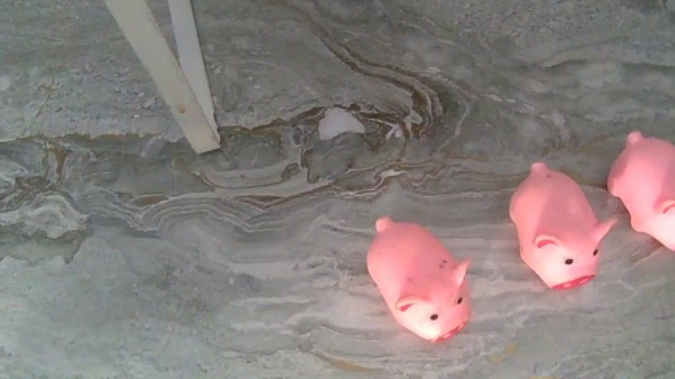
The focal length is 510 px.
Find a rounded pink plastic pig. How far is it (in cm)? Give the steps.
Position in the image: (420, 281)
Edges: (371, 245), (470, 318)
Size in the image = √((470 − 371)² + (318 − 245)²) = 123 px
True size ≈ 4.6 cm
Distance from the camera = focal length × true size ÷ size in the image = 510 × 4.6 ÷ 123 = 19.1 cm
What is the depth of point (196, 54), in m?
0.267
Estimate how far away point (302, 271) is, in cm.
21.5
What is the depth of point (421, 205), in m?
0.227
